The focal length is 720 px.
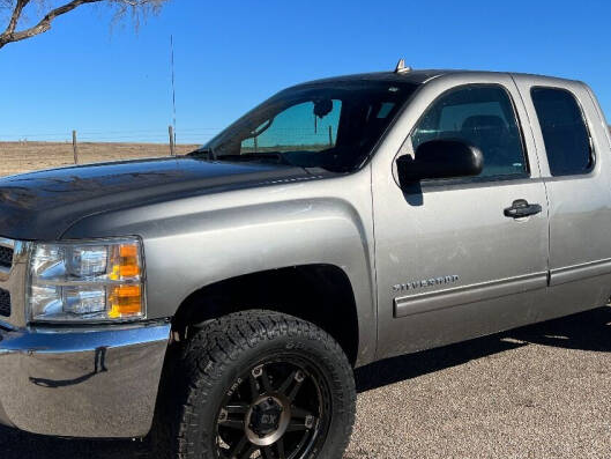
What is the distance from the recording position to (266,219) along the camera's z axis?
287 cm

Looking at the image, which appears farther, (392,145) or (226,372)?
(392,145)

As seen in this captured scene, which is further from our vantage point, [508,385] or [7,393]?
[508,385]

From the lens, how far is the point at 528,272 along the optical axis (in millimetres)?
3749

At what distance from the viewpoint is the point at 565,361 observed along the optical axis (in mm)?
4711

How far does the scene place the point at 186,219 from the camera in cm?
272

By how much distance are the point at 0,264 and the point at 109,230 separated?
1.85 feet

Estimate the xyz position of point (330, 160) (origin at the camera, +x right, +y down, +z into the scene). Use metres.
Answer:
(0.12, -0.33, 3.48)

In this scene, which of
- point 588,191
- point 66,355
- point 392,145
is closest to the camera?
point 66,355

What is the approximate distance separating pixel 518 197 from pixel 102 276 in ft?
7.03

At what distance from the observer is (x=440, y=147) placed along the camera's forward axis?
10.4 ft

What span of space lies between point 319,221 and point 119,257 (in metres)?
0.82

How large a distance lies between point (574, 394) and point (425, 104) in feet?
6.42

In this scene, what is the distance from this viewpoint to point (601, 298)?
4.24 meters

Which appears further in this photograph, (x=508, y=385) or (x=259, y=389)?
(x=508, y=385)

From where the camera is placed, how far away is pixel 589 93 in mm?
4473

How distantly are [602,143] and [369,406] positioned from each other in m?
2.12

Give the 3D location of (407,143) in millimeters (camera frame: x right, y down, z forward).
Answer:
(486, -409, 3415)

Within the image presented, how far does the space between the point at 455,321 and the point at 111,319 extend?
5.66 ft

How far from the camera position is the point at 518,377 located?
4.41m

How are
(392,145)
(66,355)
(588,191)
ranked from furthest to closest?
1. (588,191)
2. (392,145)
3. (66,355)

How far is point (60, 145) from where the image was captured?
61648mm

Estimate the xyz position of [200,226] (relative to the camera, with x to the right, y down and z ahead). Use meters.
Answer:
(-0.39, -0.01, 2.73)
